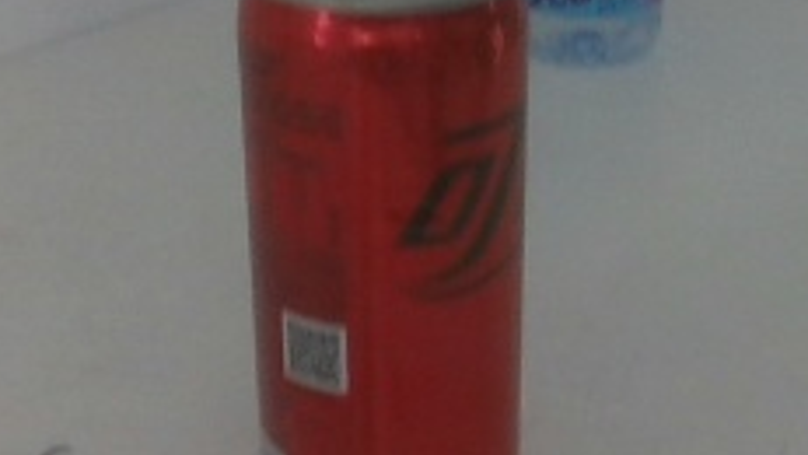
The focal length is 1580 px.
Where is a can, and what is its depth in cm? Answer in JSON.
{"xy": [383, 5], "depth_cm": 27.5}
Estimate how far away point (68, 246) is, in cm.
50.8
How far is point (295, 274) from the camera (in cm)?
30.3
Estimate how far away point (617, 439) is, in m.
0.414
